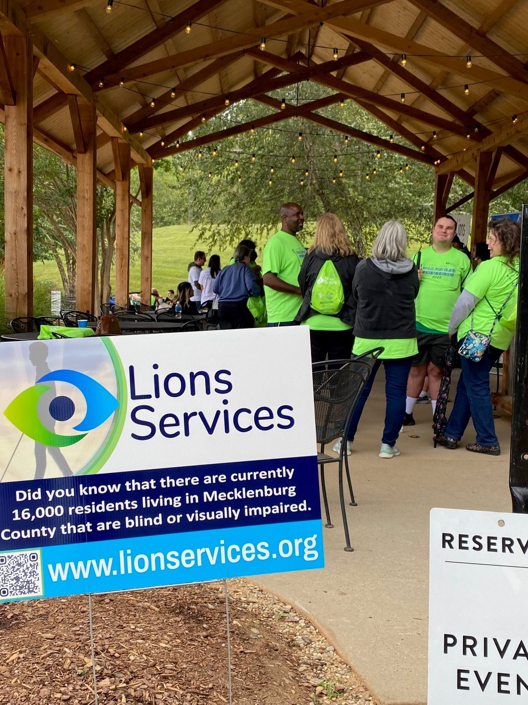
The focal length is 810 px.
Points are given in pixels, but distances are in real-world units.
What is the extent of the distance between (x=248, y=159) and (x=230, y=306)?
53.9ft

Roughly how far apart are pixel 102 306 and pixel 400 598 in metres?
10.5

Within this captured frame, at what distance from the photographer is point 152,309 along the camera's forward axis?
1423 cm

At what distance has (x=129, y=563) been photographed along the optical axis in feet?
5.85

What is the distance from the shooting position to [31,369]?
5.76 ft

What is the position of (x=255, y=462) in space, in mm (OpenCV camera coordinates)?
(-20, 254, 1864)

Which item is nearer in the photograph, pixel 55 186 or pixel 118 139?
pixel 118 139

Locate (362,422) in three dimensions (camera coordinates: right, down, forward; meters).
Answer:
(0.82, 0.59, 6.82)

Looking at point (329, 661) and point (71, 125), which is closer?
point (329, 661)

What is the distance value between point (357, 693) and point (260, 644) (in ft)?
1.24

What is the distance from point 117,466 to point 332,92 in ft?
88.7

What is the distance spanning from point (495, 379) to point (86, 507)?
8.08 metres

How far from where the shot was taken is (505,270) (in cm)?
519

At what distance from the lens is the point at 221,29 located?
11537mm

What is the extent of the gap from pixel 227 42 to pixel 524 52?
159 inches

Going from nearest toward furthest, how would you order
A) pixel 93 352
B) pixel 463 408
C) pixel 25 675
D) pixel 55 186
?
pixel 93 352 → pixel 25 675 → pixel 463 408 → pixel 55 186

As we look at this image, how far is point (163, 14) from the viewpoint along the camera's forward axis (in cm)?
1095

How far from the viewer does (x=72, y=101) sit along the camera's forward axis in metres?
10.8

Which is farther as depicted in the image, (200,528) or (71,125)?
(71,125)

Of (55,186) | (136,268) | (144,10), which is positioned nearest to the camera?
(144,10)

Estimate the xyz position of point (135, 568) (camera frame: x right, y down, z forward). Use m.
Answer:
(-0.29, 0.48, 1.78)

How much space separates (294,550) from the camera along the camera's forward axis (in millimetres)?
1873

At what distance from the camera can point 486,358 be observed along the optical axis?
5.39 meters
